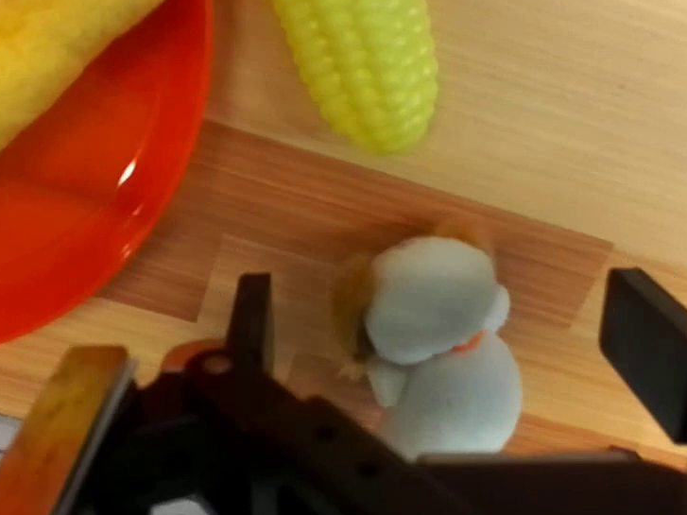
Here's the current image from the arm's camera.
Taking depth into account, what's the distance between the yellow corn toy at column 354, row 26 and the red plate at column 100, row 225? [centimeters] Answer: 8.8 cm
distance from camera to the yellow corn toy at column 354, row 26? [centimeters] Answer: 14.7 cm
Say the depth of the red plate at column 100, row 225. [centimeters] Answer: 18.5 cm
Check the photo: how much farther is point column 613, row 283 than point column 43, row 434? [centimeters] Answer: 6.2 cm
